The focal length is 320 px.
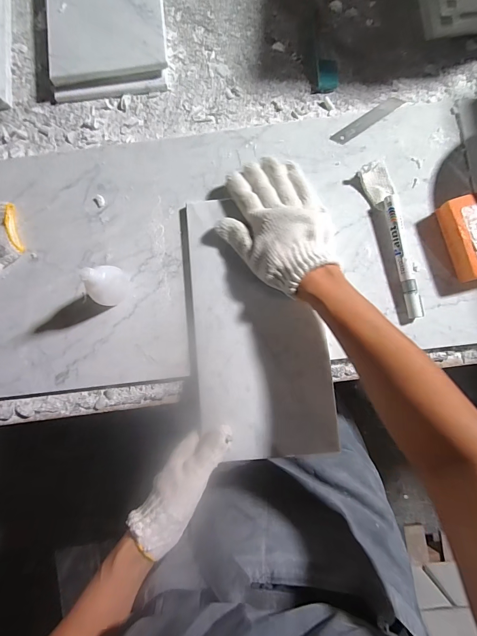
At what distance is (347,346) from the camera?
30.0cm

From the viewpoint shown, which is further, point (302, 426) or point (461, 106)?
point (461, 106)

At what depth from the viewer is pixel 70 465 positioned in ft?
4.147

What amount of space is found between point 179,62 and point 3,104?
245 mm

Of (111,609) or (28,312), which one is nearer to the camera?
(111,609)

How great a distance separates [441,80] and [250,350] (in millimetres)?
438

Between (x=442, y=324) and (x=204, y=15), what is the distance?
1.721 ft

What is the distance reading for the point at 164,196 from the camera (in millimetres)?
402

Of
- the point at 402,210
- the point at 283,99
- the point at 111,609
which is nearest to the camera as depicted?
the point at 111,609

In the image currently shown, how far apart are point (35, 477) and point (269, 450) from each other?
1277 mm

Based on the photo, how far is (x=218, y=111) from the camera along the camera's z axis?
0.425m

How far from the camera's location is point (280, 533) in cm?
30.9

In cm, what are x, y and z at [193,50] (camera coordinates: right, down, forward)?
(-6.2, -36.9, 43.9)

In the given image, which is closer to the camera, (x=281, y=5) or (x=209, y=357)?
(x=209, y=357)

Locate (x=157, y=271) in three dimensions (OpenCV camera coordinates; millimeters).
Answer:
(-100, -57, 390)

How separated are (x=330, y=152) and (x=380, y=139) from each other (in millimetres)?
65

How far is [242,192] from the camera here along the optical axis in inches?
14.40

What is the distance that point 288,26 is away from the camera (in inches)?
17.18

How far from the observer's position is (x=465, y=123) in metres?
0.400

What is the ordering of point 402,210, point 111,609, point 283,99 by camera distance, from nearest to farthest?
1. point 111,609
2. point 402,210
3. point 283,99

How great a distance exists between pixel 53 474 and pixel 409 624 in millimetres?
1340

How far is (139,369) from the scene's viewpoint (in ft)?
1.237

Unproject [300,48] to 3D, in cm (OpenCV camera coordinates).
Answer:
(8.4, -36.3, 42.9)
